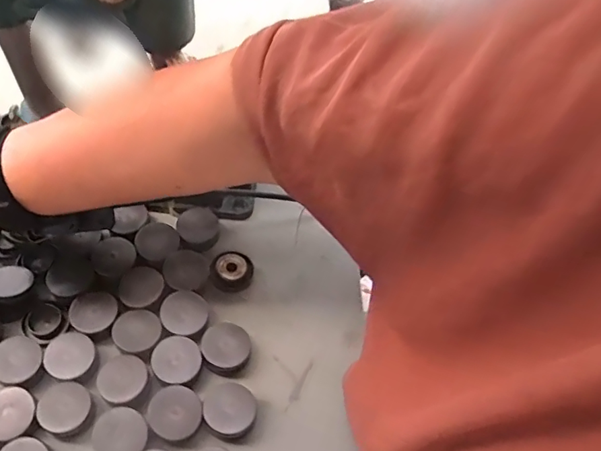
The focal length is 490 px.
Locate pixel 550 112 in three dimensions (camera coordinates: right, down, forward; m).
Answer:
(0.073, -0.033, 0.163)

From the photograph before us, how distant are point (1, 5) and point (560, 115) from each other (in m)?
0.317

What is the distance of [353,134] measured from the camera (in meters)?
0.211

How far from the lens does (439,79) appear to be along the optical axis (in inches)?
7.35

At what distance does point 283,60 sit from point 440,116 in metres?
0.079

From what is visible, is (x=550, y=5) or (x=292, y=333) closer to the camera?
(x=550, y=5)

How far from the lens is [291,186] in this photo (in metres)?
0.268

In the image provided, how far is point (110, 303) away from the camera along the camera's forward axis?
1.063ft

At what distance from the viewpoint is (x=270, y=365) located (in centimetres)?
32.7

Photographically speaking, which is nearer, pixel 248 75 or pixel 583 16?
pixel 583 16

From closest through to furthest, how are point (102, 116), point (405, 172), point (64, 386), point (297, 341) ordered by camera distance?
point (405, 172) → point (102, 116) → point (64, 386) → point (297, 341)

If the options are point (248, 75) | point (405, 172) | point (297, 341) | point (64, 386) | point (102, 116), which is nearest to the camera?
point (405, 172)

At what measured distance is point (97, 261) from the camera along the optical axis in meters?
0.339

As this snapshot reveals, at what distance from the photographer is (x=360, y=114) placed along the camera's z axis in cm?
20.6

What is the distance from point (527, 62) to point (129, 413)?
0.264 meters

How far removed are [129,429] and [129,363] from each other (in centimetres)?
4.1

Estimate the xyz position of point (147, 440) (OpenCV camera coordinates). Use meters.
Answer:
(-0.092, 0.130, 0.279)

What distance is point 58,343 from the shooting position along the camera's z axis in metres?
0.300

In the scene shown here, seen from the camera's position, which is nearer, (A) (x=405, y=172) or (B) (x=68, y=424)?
(A) (x=405, y=172)

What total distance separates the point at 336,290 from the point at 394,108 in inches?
7.83

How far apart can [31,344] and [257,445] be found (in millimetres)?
163

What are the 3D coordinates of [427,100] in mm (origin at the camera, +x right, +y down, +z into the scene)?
(44, -44, 189)

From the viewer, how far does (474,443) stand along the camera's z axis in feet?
0.736
